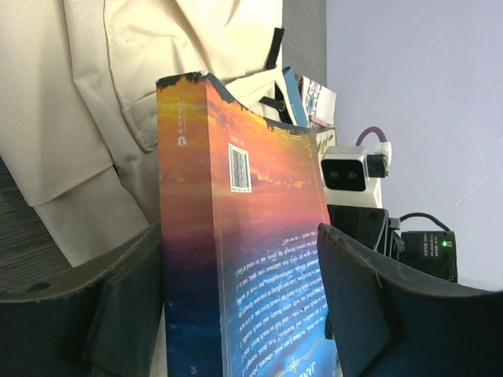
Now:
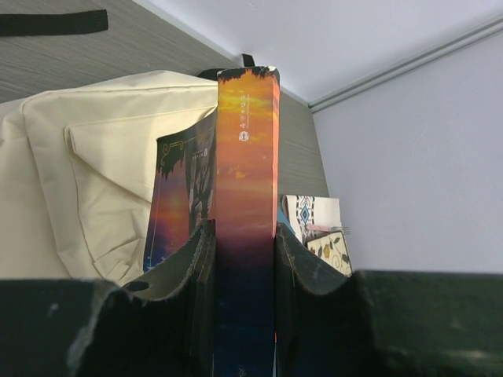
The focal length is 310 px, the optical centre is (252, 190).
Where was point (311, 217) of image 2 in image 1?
[314, 108]
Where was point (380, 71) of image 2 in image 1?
out of view
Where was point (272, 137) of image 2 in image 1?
moved
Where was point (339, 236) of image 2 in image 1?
[332, 134]
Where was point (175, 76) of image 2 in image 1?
out of view
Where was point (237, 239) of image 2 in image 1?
moved
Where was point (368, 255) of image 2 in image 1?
hidden
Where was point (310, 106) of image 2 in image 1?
out of view
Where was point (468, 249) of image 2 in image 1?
[453, 163]
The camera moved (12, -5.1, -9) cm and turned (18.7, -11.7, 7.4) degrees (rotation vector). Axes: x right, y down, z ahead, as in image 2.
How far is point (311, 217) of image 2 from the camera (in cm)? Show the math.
Same point in image 1: (314, 108)
Lens distortion: small
Corrected for the turn = (314, 108) rotated by (-18.7, 11.7, -7.4) degrees = (375, 198)
Shift in x = 375 − 311 = 64 px
Pixels from centre = 375 − 252 = 123 px
Depth = (focal length × move right − pixels from centre × move ahead) ÷ shift = (310 × 12 − 123 × (-9)) ÷ 64 = (3720 − (-1107)) ÷ 64 = 4827 ÷ 64 = 75.4 cm
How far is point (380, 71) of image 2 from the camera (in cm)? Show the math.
Same point in image 1: out of view, so can't triangulate
Estimated depth ≈ 82.9 cm
